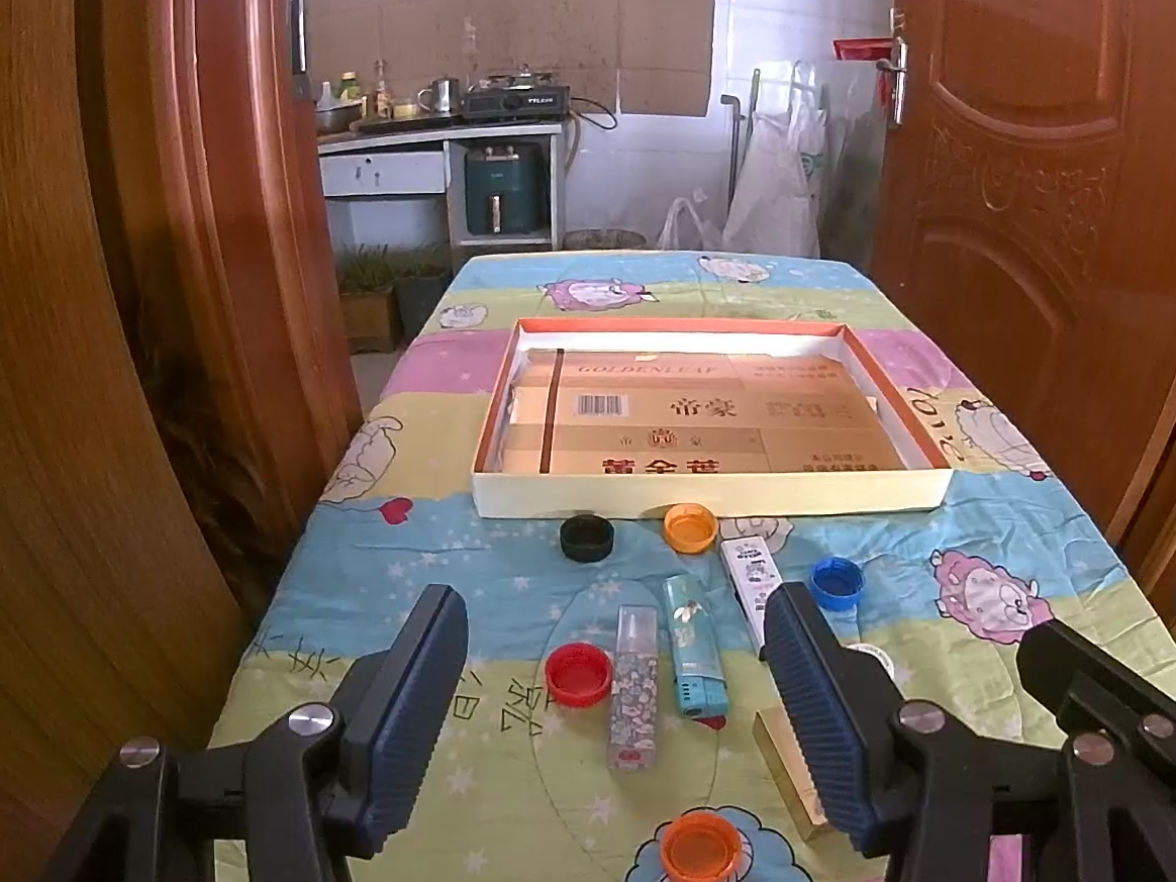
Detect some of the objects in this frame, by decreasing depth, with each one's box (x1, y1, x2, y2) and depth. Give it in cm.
1. black gas stove: [462, 69, 570, 122], 158.0 cm
2. white plastic bag: [723, 99, 824, 258], 157.6 cm
3. white plastic bag: [657, 189, 722, 251], 150.9 cm
4. shallow cardboard box: [501, 351, 904, 475], 45.8 cm
5. shallow cardboard box: [472, 317, 952, 518], 35.8 cm
6. orange bottle cap: [663, 503, 718, 555], 35.8 cm
7. black bottle cap: [560, 513, 614, 564], 34.4 cm
8. blue bottle cap: [807, 557, 865, 612], 31.8 cm
9. red bottle cap: [545, 643, 612, 708], 27.1 cm
10. wooden block: [754, 706, 830, 842], 23.3 cm

